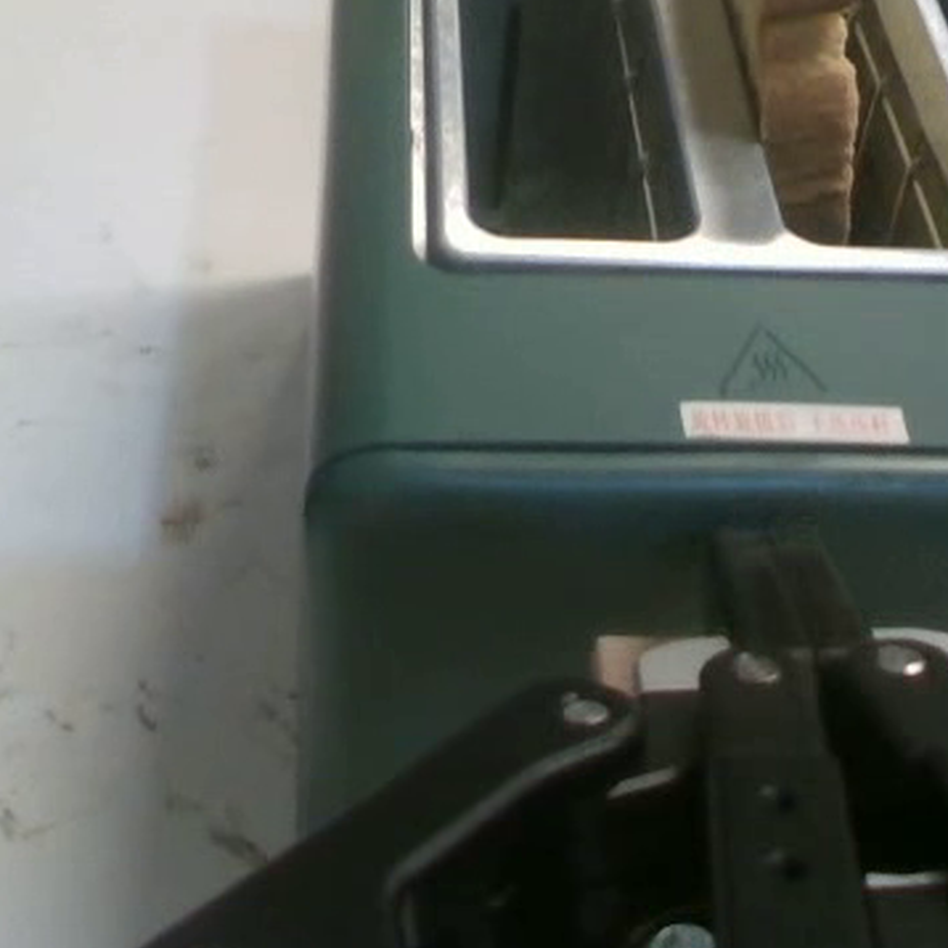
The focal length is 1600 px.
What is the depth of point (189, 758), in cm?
34.6
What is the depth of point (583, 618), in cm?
21.7
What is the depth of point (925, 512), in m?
0.207
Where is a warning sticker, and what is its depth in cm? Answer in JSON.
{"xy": [740, 422], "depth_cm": 20.8}
